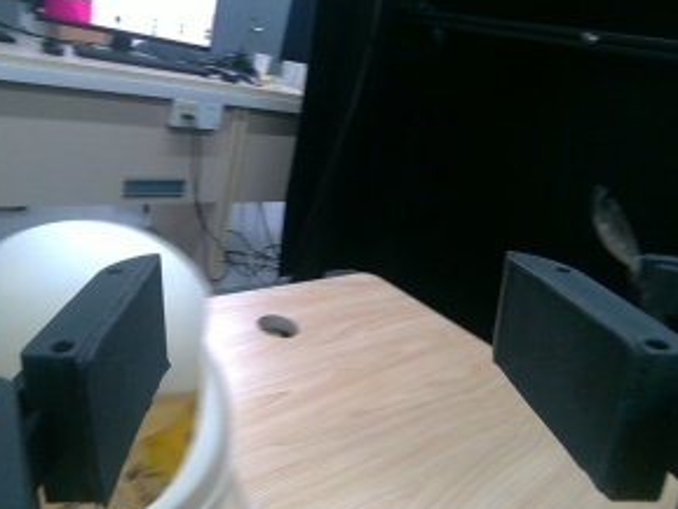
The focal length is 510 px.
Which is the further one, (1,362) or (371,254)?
(371,254)

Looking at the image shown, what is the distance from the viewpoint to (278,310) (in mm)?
631

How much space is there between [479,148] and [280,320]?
107.5 cm

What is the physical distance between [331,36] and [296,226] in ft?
2.00

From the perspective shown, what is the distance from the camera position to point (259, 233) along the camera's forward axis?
6.873 feet

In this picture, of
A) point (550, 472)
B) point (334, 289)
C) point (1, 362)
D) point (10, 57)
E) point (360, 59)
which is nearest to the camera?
point (1, 362)

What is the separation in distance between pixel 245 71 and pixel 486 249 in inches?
45.13

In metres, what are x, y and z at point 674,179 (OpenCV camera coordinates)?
(0.699, -0.157, 1.153)

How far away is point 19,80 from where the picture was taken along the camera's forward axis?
122.2 centimetres

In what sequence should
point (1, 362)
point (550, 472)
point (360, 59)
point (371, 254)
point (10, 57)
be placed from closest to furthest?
point (1, 362) < point (550, 472) < point (10, 57) < point (360, 59) < point (371, 254)

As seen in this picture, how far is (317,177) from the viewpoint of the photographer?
1689 millimetres

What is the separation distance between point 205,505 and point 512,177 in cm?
137.4

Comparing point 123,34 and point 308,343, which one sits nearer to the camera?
point 308,343

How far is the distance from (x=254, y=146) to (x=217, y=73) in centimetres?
28.6

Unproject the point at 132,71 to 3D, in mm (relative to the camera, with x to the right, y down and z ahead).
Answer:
(-618, -549, 1465)

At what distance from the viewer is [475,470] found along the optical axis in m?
0.47

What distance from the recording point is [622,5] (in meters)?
1.20

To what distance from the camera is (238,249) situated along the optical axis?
6.819ft

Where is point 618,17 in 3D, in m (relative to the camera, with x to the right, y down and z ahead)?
(0.611, -0.524, 1.201)

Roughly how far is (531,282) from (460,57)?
157.5 cm

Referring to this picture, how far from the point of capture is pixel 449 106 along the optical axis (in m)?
1.57

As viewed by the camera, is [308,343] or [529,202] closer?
[308,343]

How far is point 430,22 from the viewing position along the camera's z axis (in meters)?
1.50
